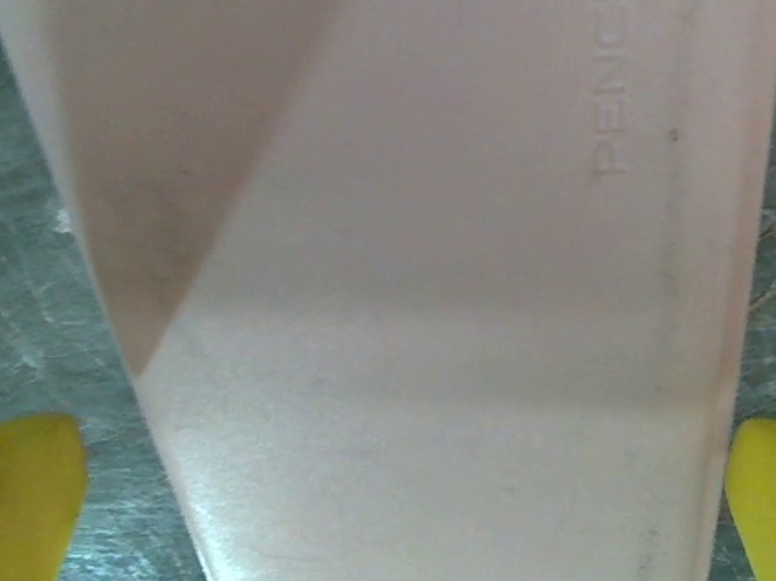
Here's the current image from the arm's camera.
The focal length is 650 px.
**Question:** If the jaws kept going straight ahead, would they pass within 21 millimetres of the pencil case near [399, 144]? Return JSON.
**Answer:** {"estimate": false}

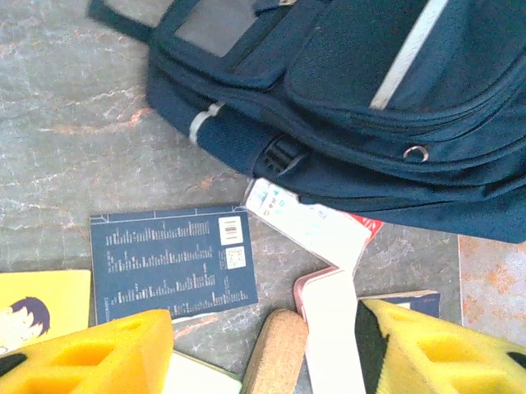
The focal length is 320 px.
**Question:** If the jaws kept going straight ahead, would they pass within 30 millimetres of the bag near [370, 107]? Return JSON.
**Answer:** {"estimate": false}

